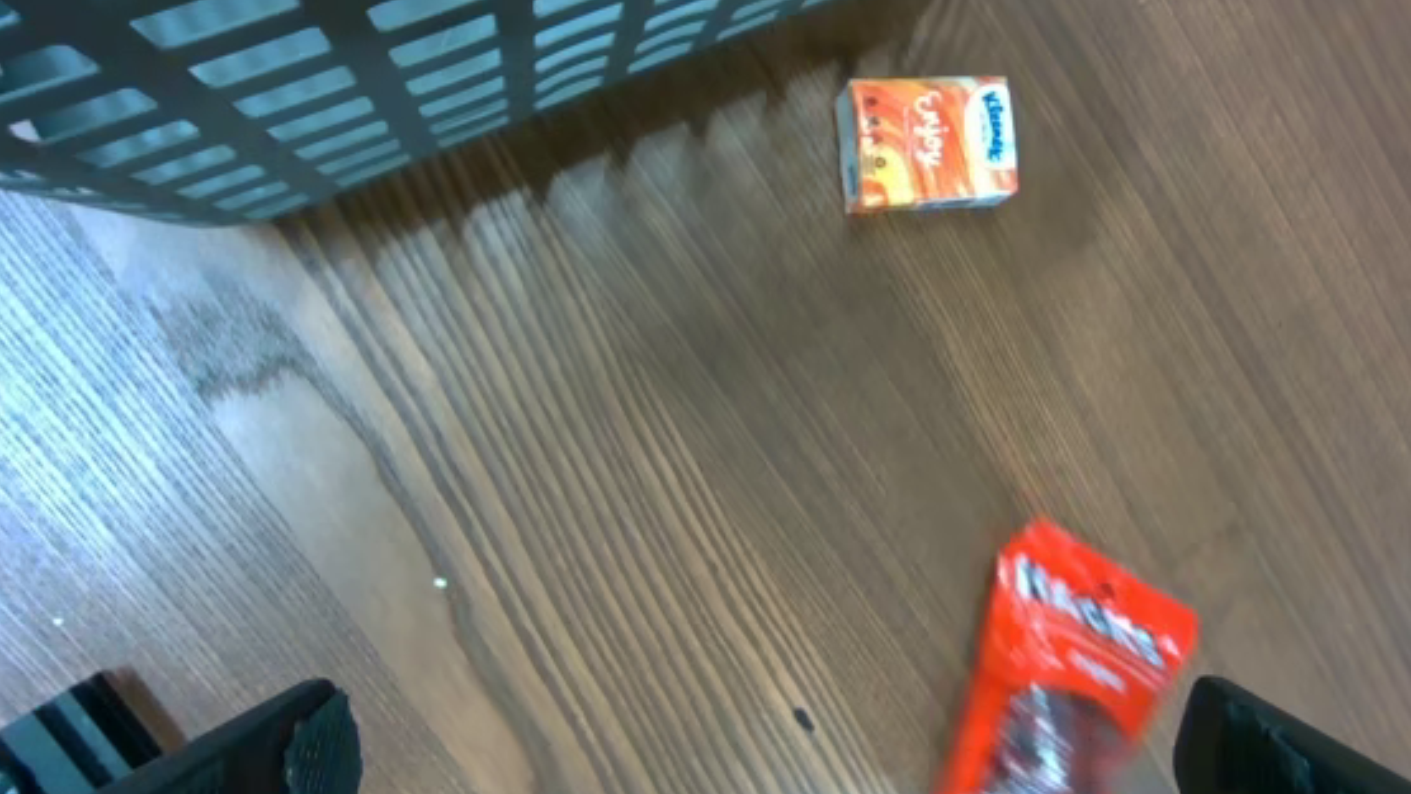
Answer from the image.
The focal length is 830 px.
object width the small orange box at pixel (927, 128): 5.2 centimetres.
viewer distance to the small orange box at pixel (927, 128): 34.6 centimetres.
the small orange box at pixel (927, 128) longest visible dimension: 7.6 centimetres.
